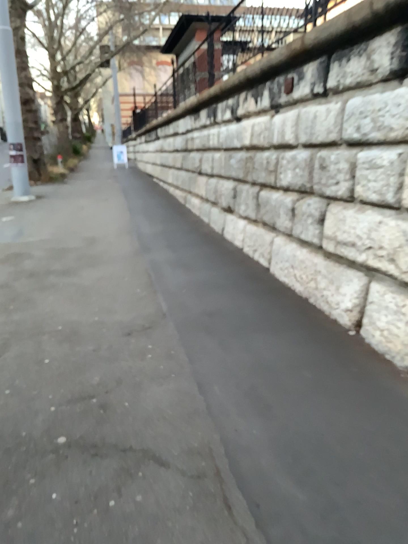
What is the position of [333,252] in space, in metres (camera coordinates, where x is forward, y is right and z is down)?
(3.94, 1.12, -0.11)

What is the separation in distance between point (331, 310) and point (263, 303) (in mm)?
610

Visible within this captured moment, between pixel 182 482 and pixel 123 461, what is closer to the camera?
pixel 182 482

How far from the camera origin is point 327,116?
4.10 m

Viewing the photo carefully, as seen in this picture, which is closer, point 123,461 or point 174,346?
point 123,461

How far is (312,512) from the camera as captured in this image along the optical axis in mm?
1844

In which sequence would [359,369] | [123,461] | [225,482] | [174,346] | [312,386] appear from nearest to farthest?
1. [225,482]
2. [123,461]
3. [312,386]
4. [359,369]
5. [174,346]

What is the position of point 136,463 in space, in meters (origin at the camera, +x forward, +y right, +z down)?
(2.14, -0.31, 0.92)

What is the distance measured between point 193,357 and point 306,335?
2.98ft

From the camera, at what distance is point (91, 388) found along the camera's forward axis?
2.78 metres

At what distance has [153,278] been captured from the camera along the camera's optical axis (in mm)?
4926

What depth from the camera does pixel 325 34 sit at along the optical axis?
4102mm

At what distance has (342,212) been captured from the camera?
3.81 m

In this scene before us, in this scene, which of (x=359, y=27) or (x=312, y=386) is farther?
(x=359, y=27)

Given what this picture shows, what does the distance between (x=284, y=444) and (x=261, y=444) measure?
0.11 meters

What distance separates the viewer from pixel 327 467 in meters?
2.08

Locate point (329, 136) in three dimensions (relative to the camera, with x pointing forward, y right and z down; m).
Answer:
(4.03, 1.11, -1.15)

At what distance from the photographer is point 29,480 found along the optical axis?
2.08 m

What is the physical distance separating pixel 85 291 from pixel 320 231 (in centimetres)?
239

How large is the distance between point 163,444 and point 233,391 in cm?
60

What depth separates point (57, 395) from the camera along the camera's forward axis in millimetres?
2717

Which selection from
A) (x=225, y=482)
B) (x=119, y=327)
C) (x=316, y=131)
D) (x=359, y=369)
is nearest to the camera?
(x=225, y=482)

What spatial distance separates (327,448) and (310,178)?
9.27 ft
